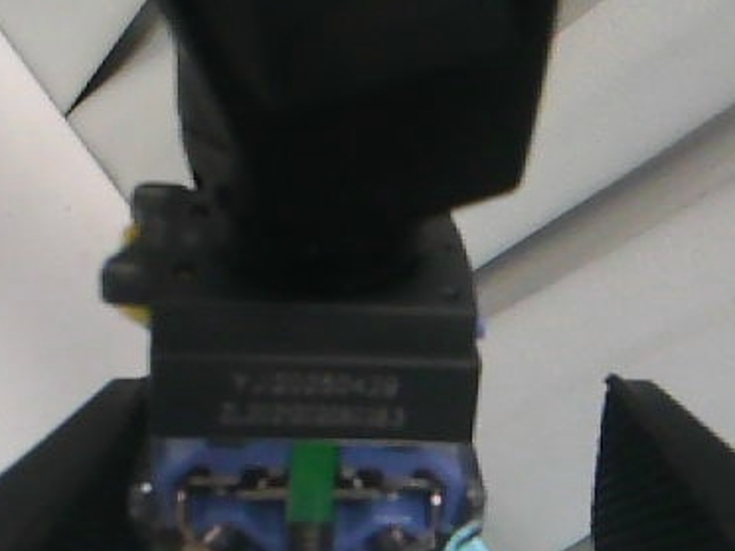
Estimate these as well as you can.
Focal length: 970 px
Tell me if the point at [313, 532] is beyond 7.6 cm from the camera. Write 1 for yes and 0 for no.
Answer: 1
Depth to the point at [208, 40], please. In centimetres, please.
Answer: 6.9 cm
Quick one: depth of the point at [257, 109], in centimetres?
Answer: 7.3 cm
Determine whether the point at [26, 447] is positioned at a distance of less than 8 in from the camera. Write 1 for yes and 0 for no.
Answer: 0
